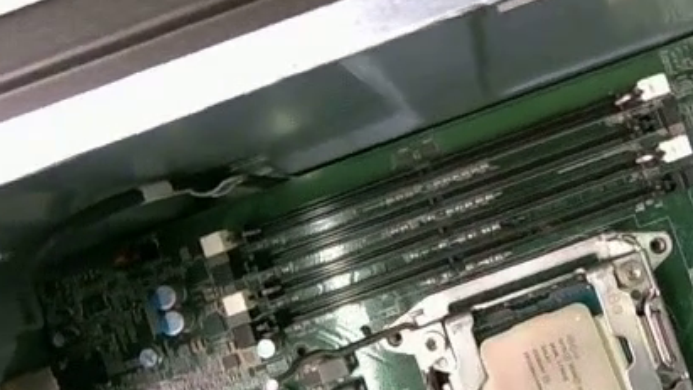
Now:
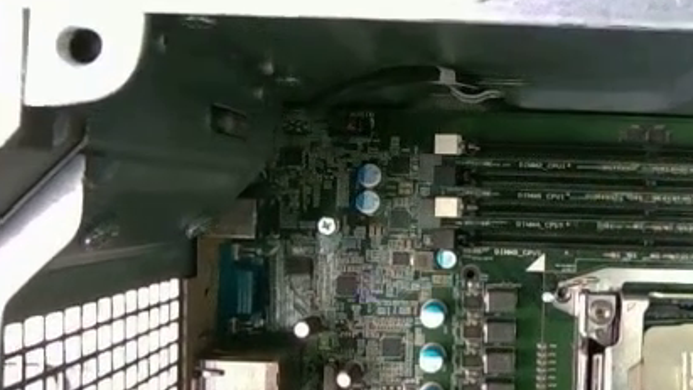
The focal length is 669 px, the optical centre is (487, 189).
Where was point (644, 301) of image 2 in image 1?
[468, 317]
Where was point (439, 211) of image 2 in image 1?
[231, 310]
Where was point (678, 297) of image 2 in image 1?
[506, 300]
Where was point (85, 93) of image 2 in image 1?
out of view
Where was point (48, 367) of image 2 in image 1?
out of view
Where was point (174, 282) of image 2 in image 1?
out of view
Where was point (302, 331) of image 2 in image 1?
out of view
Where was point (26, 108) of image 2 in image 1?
out of view
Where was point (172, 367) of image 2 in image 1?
out of view
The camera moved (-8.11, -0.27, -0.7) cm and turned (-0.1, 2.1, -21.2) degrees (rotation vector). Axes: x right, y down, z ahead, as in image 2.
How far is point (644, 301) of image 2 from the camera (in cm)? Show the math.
Same point in image 1: (468, 317)
Lens distortion: small
With the camera's turn undone = (468, 317) rotated by (0.1, -2.1, 21.2) degrees = (399, 296)
Parallax in x = 399 - 644 = -245 px
Pixels from centre = 399 - 487 = -88 px
Depth = (focal length * move right - pixels from centre * move ahead) / parallax = (669 * (-8.11) - (-88) * (-0.7)) / (-245) = (-5425.59 - 61.6) / (-245) = -5487.19 / (-245) = 22.4 cm
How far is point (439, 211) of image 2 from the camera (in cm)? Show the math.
Same point in image 1: (231, 310)
Lens distortion: small
With the camera's turn undone = (231, 310) rotated by (0.1, -2.1, 21.2) degrees = (176, 204)
Parallax in x = 176 - 439 = -263 px
Pixels from centre = 176 - 487 = -311 px
Depth = (focal length * move right - pixels from centre * move ahead) / parallax = (669 * (-8.11) - (-311) * (-0.7)) / (-263) = (-5425.59 - 217.7) / (-263) = -5643.29 / (-263) = 21.5 cm
